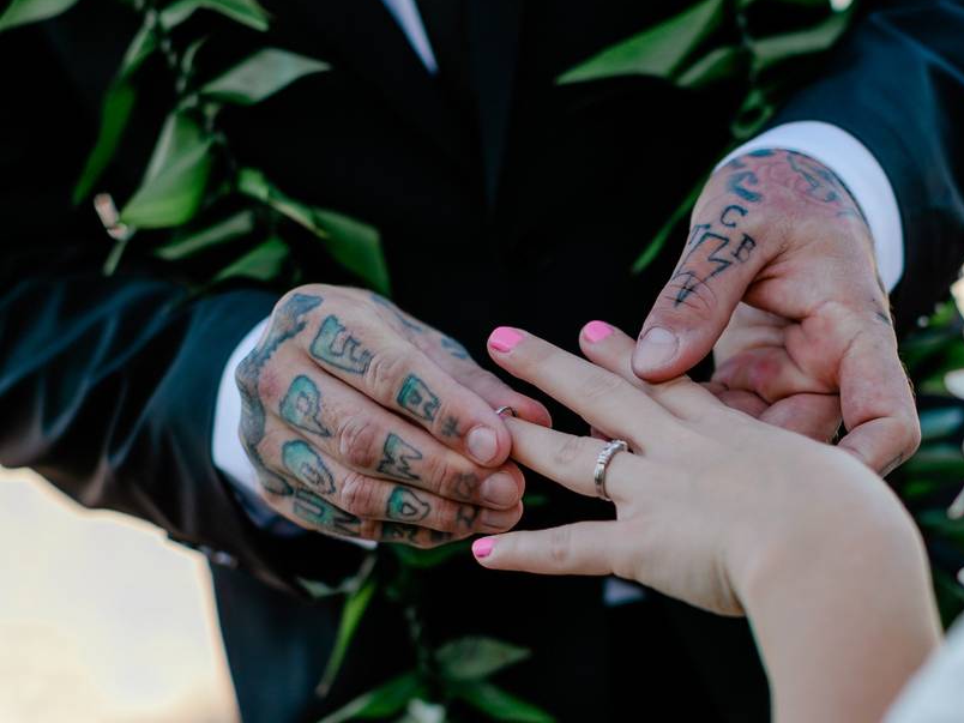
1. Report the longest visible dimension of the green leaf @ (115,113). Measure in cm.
about 8.8cm
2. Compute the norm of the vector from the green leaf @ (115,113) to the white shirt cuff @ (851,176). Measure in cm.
about 33.2cm
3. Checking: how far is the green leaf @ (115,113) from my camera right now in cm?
about 73.7cm
